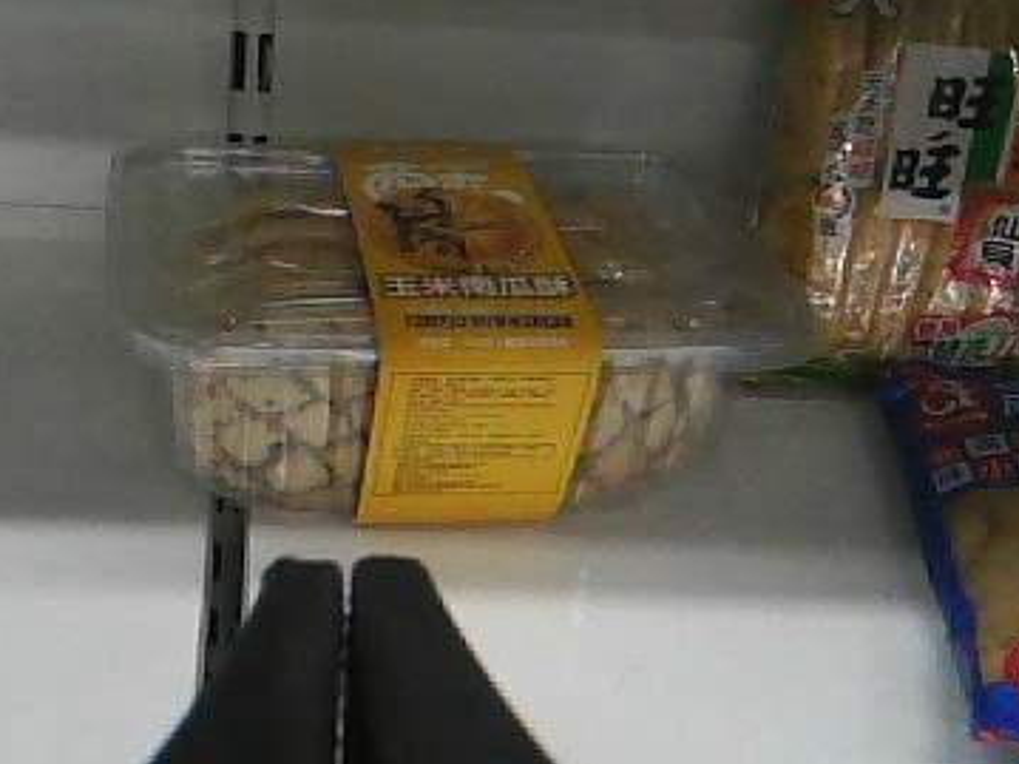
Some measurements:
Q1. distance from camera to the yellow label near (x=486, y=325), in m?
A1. Approx. 0.448 m

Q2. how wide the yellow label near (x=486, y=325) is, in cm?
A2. Approx. 7.2 cm

